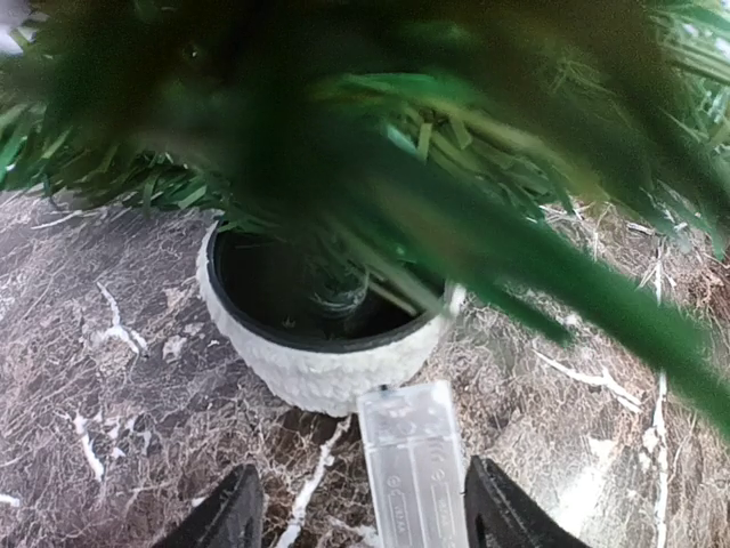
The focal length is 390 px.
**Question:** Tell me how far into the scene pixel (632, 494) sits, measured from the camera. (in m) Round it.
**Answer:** 0.13

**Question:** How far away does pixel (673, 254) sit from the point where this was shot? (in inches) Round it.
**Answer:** 10

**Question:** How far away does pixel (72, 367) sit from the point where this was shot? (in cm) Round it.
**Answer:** 17

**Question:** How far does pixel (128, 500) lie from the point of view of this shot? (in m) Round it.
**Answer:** 0.13

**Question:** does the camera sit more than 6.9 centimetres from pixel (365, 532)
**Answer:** yes

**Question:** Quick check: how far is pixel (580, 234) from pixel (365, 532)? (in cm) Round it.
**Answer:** 24

